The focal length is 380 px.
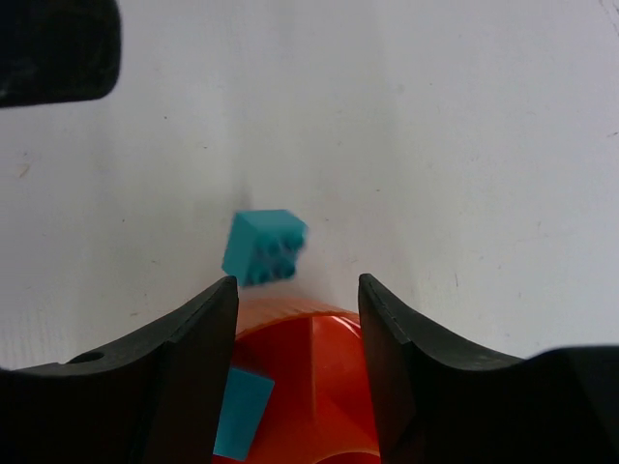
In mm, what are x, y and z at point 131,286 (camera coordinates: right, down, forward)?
(-102, 29, 214)

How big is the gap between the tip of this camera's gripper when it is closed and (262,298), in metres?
0.10

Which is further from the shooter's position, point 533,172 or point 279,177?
point 533,172

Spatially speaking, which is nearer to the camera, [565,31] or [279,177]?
[279,177]

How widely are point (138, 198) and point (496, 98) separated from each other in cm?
28.2

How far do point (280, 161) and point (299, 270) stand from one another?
7.1 centimetres

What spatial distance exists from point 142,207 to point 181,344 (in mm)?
154

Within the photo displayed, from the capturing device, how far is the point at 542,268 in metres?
0.32

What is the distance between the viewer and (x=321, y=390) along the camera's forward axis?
226mm

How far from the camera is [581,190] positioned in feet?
1.11

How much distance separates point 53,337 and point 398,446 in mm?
197

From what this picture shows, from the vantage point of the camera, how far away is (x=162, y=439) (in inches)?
2.95

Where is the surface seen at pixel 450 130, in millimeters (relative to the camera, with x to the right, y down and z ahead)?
(107, -81, 293)

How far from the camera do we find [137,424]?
0.06 meters

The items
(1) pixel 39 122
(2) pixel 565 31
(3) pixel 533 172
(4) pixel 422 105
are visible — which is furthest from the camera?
(2) pixel 565 31

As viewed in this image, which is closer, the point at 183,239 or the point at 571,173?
the point at 183,239

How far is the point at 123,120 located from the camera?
0.711 ft

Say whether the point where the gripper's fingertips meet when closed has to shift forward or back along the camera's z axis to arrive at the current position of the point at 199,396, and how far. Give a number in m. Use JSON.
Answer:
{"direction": "back", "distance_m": 0.050}

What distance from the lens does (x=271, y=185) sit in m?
0.24

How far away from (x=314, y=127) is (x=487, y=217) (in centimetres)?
15.6

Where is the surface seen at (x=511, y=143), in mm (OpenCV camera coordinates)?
(165, -75, 313)

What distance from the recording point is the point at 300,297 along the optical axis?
0.809 feet

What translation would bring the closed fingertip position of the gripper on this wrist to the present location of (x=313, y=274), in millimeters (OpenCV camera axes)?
(7, 6, 102)

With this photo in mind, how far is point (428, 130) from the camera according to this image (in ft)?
0.94

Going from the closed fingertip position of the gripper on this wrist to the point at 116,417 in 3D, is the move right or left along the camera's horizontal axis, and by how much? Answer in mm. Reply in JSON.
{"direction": "left", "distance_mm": 25}

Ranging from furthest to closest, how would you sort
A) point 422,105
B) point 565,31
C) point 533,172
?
point 565,31 > point 533,172 > point 422,105

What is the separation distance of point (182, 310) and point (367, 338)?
58mm
